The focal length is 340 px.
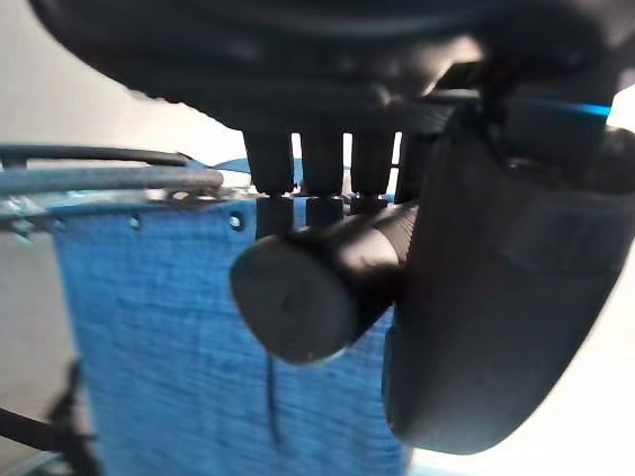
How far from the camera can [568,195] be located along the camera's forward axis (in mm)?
44

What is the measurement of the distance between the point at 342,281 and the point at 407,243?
2.2 centimetres

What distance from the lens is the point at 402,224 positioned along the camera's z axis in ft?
0.31

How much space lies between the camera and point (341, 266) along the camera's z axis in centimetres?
7.8

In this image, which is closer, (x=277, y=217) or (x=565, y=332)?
(x=565, y=332)

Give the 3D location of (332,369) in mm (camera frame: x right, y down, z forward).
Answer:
(9, 79, 202)

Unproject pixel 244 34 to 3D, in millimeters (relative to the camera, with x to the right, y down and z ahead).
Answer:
(-10, -28, 50)

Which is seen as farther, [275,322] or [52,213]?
[52,213]

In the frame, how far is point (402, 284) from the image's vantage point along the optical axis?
0.08 m

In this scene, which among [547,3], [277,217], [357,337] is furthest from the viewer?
[277,217]

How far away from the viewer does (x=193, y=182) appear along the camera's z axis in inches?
7.89

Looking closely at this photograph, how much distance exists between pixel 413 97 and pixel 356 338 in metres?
0.05

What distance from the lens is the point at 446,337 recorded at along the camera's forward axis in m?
0.06

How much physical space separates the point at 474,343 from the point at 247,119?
65mm

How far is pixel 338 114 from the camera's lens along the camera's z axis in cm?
7.0

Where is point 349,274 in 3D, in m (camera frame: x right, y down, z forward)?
(0.008, 0.008, 0.078)

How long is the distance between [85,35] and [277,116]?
3.3 centimetres

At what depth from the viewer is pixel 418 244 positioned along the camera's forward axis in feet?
0.22

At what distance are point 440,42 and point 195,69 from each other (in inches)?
1.46

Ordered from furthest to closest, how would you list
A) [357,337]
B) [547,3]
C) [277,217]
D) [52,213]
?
[52,213]
[277,217]
[357,337]
[547,3]

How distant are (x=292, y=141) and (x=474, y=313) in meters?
0.09

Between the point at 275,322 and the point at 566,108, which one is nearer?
the point at 566,108

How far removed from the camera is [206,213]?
181 mm
